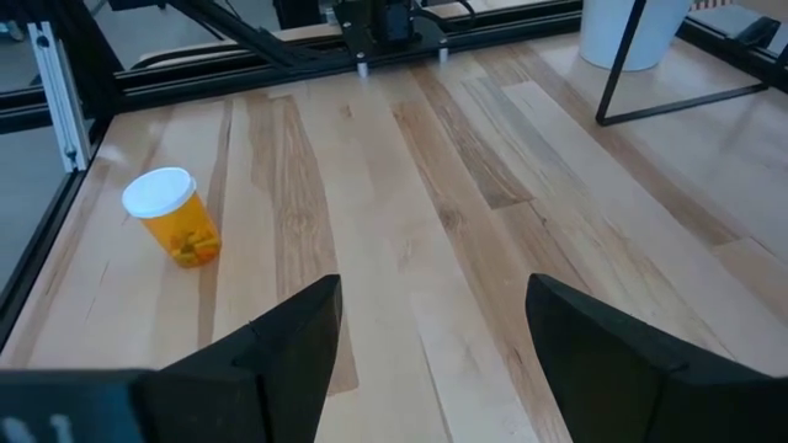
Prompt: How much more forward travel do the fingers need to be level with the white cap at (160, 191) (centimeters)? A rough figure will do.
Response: 17 centimeters

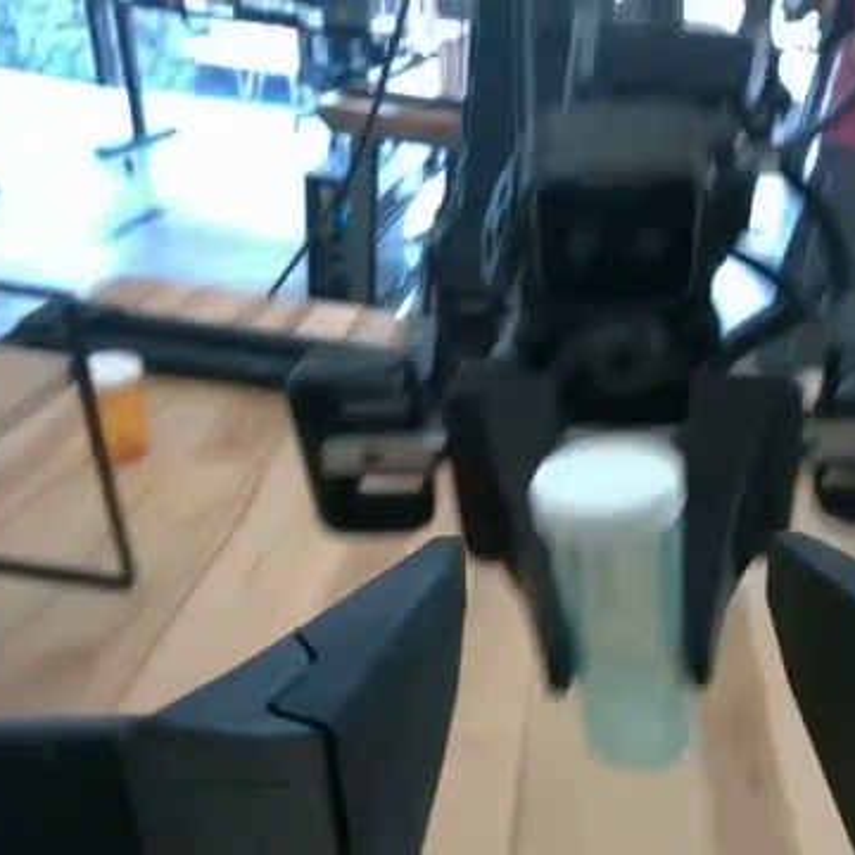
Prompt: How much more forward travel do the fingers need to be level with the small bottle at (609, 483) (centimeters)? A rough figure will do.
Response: 3 centimeters

